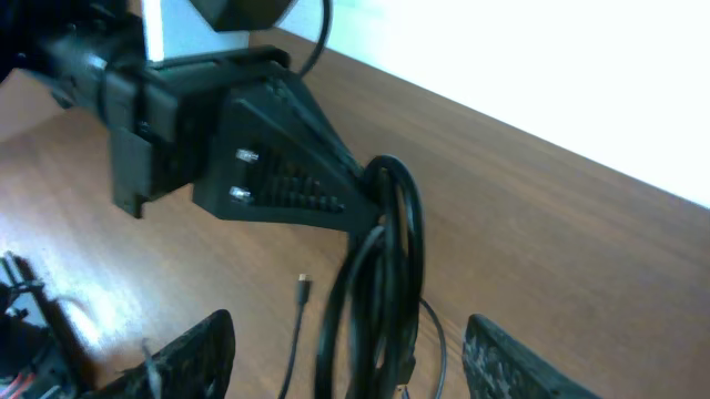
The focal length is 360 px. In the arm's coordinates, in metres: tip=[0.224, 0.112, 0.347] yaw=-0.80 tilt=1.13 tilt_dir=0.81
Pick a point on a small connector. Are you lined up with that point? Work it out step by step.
Small connector: at (304, 278)
Going straight down, the gripper lands at: (361, 380)
Offset right in the picture ≈ -0.091 m
Offset up in the picture ≈ 0.195 m
Picture right, in the arm's axes = (cos(yaw), sin(yaw)) = (cos(-0.80), sin(-0.80)) = (0.697, -0.717)
Picture up, in the arm's axes = (-sin(yaw), cos(yaw)) = (0.717, 0.697)
Move = offset right × picture right + offset up × picture up = -0.091 × (0.697, -0.717) + 0.195 × (0.717, 0.697) = (0.076, 0.201) m
Goal = tip + move = (0.224, 0.112) + (0.076, 0.201) = (0.300, 0.313) m
Length of the move = √(0.076² + 0.201²) = 0.215 m
Lined up (within 0.02 m)? 0.215 ≥ 0.02, so no
